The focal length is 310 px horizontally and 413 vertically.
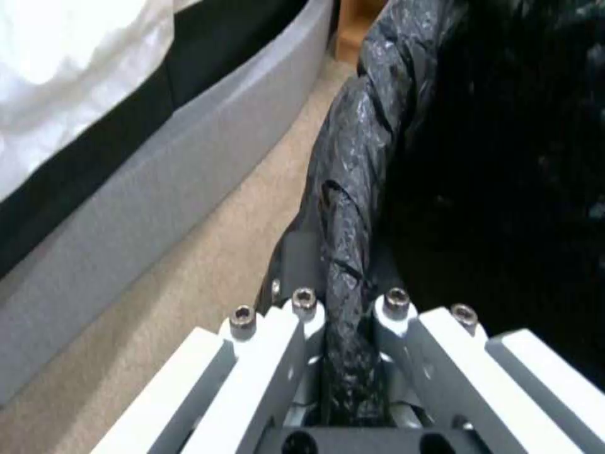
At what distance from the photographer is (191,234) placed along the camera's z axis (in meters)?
0.642

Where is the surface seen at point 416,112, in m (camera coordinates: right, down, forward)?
(0.059, -0.045, 0.160)

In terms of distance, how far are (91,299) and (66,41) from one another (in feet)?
1.098

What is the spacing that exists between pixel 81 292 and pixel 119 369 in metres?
0.110

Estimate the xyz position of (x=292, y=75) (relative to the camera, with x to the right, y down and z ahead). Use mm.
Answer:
(-31, -286, 775)

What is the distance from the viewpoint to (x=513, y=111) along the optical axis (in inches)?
7.21

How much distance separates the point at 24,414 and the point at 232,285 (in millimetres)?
335

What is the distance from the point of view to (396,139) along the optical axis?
0.145m

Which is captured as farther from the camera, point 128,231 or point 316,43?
point 316,43

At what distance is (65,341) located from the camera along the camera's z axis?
49.0cm

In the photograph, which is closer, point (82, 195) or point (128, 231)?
point (82, 195)

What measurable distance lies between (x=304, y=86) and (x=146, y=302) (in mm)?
580

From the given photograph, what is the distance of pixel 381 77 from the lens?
14.4 centimetres

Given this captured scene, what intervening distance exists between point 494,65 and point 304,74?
717 mm

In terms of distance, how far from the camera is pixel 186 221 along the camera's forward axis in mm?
620

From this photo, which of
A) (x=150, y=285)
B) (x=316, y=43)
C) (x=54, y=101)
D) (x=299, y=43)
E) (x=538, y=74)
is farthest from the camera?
(x=316, y=43)

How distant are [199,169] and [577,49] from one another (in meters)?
0.561

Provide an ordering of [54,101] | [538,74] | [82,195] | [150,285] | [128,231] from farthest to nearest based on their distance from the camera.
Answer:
[150,285]
[128,231]
[82,195]
[54,101]
[538,74]

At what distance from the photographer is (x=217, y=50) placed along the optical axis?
1.887 ft

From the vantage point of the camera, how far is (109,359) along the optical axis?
1.633 ft

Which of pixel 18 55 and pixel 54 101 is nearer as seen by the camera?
pixel 18 55

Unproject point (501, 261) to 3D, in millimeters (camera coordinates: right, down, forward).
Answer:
(140, 19, 217)

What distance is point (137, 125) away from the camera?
1.520 ft
